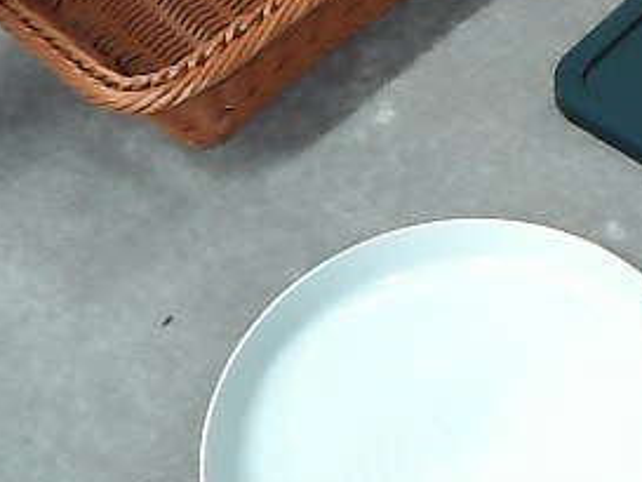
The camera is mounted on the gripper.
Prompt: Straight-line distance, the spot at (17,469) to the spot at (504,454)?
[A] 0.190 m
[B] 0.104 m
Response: [A]

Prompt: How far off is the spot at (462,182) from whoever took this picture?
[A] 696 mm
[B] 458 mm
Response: [B]

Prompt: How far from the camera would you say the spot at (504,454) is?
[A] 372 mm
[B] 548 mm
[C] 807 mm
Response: [A]

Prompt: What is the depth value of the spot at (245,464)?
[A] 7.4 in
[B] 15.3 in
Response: [B]

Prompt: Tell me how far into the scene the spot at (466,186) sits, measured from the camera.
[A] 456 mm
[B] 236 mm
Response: [A]

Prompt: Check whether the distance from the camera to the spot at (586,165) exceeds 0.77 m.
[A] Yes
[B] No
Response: [B]

